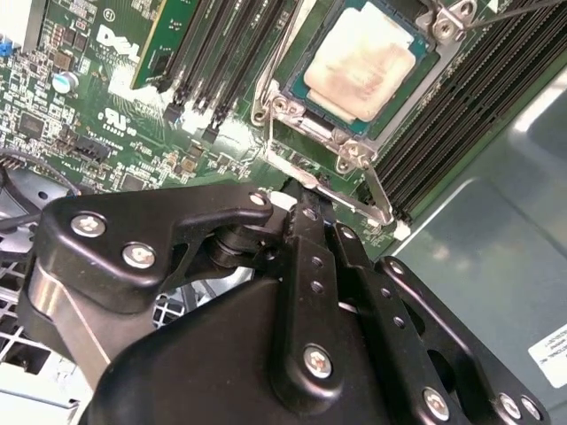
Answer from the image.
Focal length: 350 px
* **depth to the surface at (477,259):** 175 millimetres
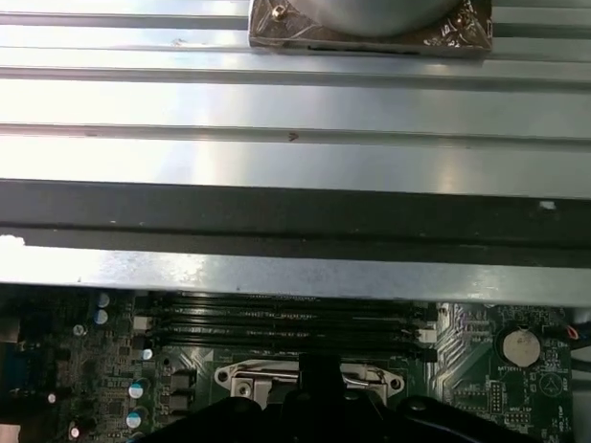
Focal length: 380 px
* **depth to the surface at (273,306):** 205 millimetres
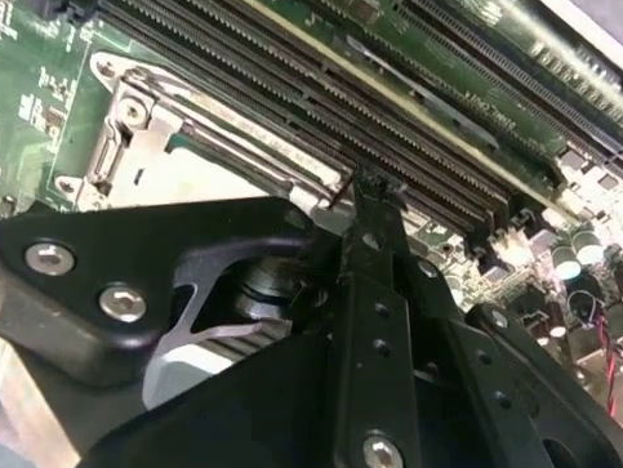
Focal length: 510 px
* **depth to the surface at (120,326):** 68 millimetres
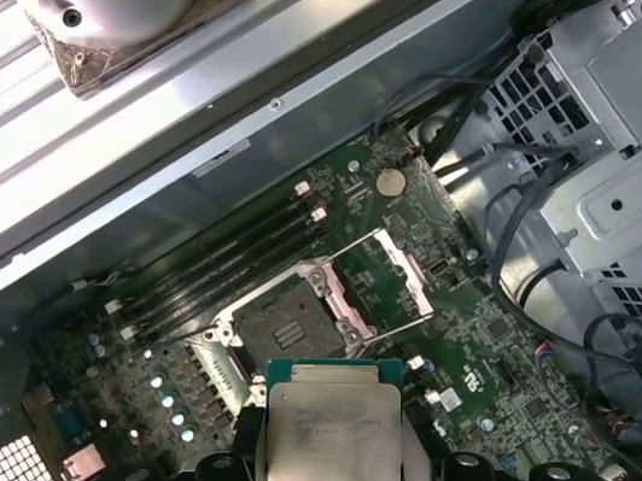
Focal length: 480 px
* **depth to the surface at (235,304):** 324 millimetres
